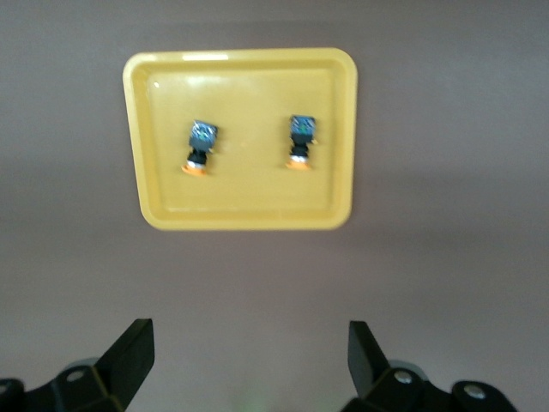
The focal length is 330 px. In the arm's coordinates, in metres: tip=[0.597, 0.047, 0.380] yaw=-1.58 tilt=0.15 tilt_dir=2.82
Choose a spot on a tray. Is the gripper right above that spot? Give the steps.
Tray: at (246, 92)
Going straight down, the gripper lands at: (278, 181)
Gap right in the picture ≈ -0.046 m
Gap up in the picture ≈ 0.139 m
Picture right, in the arm's axes = (cos(yaw), sin(yaw)) = (cos(-1.58), sin(-1.58)) = (-0.009, -1.000)
Picture up, in the arm's axes = (-sin(yaw), cos(yaw)) = (1.000, -0.009)
Move = gap right · picture right + gap up · picture up = -0.046 · (-0.009, -1.000) + 0.139 · (1.000, -0.009) = (0.139, 0.045) m
New position = tip + move = (0.597, 0.047) + (0.139, 0.045) = (0.736, 0.092) m
Length of the move = √(0.139² + 0.045²) = 0.146 m
Lined up (within 0.02 m)? 0.146 ≥ 0.02, so no
